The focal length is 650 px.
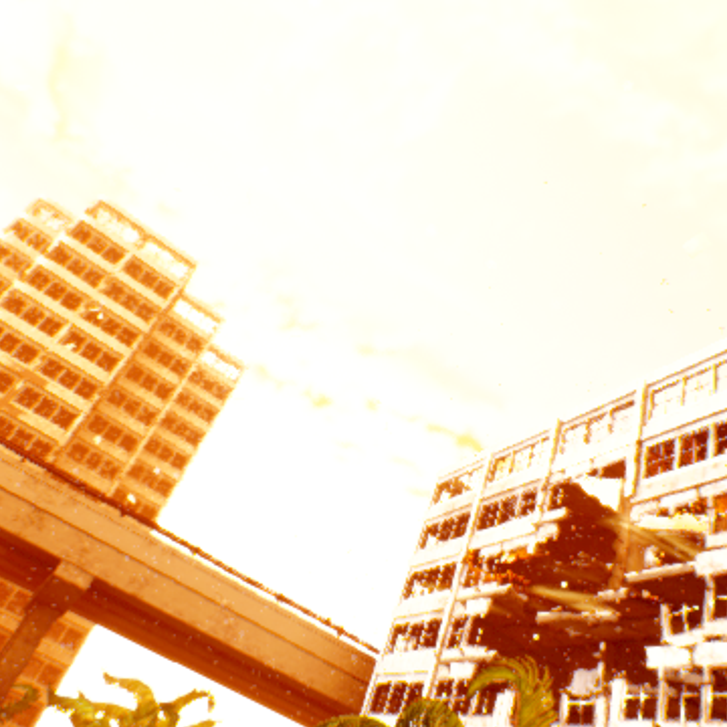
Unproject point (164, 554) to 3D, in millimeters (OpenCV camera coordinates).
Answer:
(-9907, 9621, 31830)

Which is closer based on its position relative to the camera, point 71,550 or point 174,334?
point 71,550

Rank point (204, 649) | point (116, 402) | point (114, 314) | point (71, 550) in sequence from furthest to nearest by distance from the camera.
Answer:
point (116, 402)
point (114, 314)
point (204, 649)
point (71, 550)

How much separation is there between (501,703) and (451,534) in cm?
1111

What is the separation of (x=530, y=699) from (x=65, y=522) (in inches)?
1039

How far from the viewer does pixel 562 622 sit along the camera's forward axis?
25.7 m

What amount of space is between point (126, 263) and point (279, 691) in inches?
1503

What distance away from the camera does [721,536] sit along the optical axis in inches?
796

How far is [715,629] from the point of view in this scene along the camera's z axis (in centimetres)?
1845

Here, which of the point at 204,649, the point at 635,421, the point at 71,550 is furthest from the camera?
the point at 204,649

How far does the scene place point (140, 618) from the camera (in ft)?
112

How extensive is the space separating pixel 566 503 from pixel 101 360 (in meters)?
41.3

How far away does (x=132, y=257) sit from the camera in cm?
5827

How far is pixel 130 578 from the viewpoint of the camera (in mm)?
30778

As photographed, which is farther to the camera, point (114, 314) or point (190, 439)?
point (190, 439)

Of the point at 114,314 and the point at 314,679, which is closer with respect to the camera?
the point at 314,679

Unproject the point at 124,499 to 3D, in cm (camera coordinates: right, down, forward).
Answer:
(-2337, 1354, 6276)

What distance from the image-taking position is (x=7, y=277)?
5671cm

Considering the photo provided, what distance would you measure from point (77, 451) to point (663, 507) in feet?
164

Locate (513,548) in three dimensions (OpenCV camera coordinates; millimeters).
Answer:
(6880, 8531, 28971)

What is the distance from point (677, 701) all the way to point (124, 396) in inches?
2008

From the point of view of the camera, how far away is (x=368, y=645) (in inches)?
1392

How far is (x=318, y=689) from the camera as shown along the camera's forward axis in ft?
109
